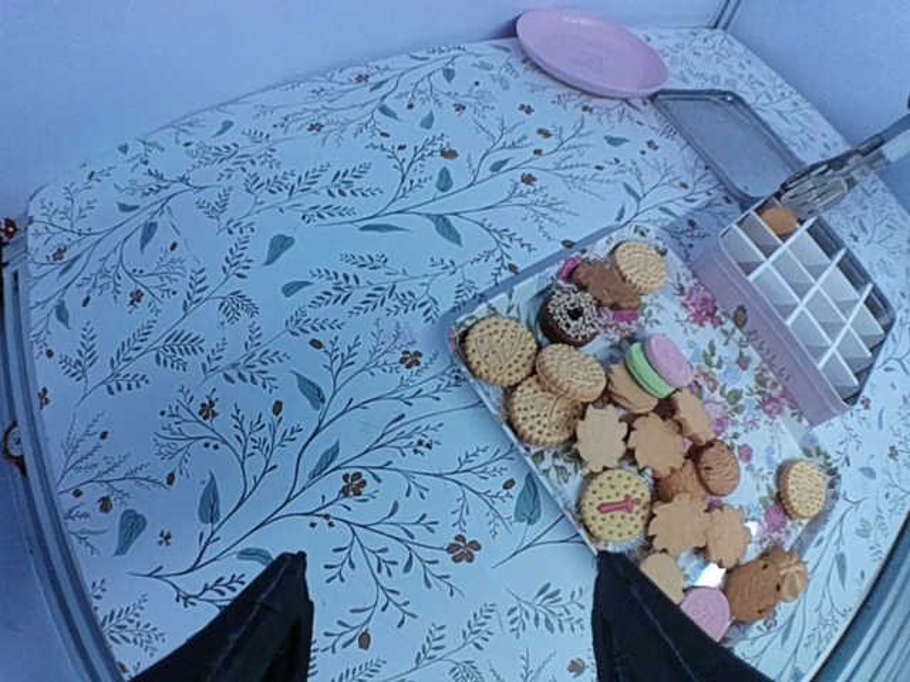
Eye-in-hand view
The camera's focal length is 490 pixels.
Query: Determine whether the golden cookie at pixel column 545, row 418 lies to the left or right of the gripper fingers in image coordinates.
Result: right
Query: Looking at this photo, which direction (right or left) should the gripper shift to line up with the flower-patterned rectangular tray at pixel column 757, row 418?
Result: right
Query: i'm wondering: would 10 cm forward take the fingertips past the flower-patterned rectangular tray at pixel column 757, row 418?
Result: no
